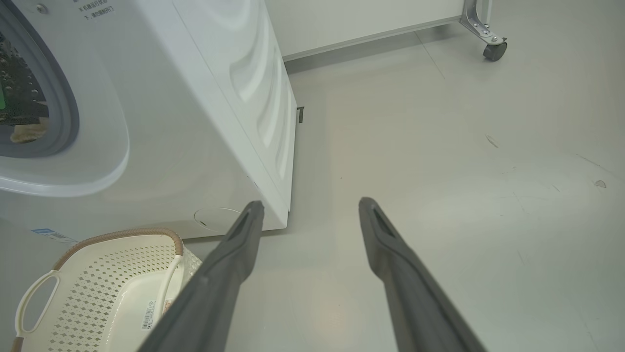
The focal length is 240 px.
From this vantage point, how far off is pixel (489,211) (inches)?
17.1 in

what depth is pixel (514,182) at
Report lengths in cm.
45.7 cm

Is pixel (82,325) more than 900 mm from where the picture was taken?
No

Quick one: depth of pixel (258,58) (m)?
0.435 m

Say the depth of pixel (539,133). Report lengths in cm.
50.6 cm

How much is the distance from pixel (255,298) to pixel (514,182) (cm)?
53.6 cm

